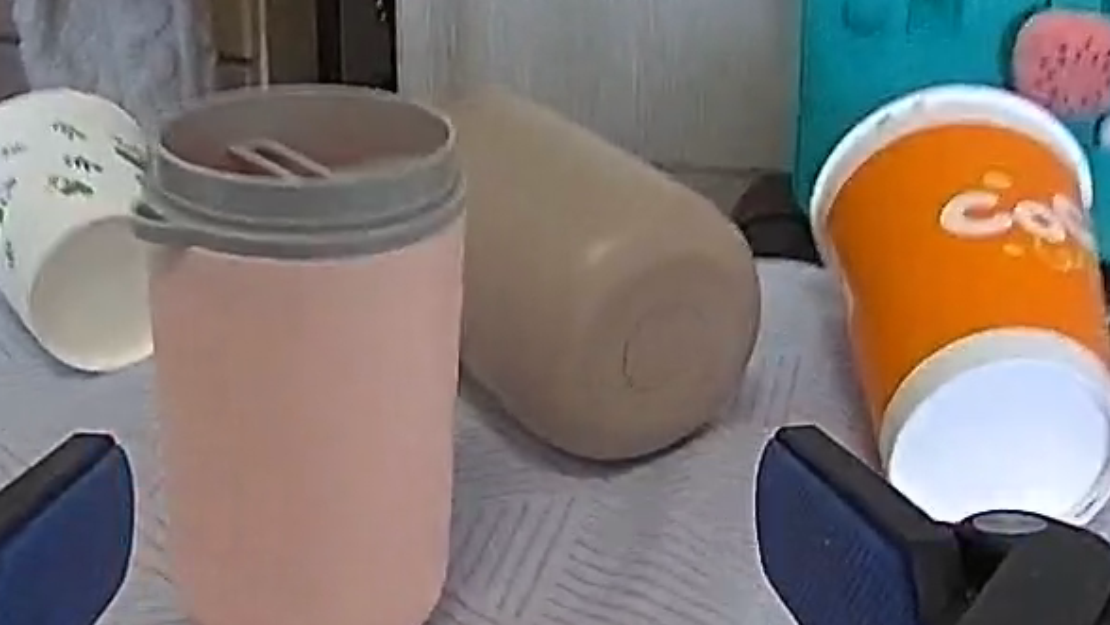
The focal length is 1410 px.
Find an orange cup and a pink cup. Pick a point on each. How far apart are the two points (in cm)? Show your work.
Orange cup: pixel (950, 210), depth: about 36.1 cm
Pink cup: pixel (301, 219), depth: about 24.4 cm
Gap across the image: about 16.2 cm
Depth gap = 36.1 - 24.4 = 11.7 cm
Distance = sqrt(gap across the image^2 + depth gap^2) = sqrt(16.2^2 + 11.7^2) = 20.0 cm
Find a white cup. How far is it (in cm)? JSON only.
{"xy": [38, 193], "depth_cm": 40.9}
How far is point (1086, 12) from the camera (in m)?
0.797
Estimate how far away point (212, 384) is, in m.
0.259
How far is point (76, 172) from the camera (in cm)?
41.6
